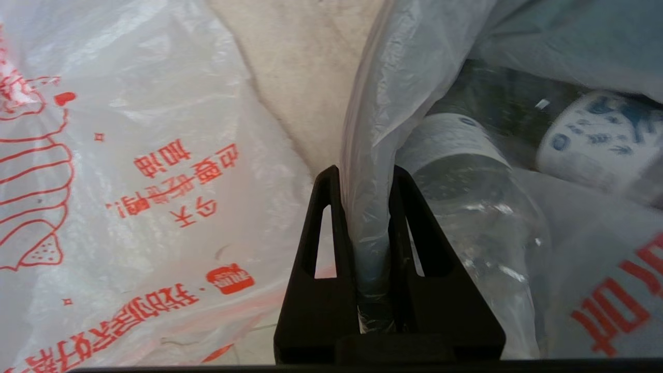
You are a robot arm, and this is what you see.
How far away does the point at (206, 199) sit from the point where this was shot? 31.6 cm
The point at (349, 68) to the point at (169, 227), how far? 23.8 cm
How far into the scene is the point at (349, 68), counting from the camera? 34.2 cm
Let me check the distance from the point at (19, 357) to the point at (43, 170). 17.8 cm
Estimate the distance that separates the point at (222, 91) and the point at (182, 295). 19.1 cm
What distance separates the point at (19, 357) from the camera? 31.4 cm
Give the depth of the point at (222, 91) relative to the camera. 30.0 cm
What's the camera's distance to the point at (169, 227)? 32.5 cm
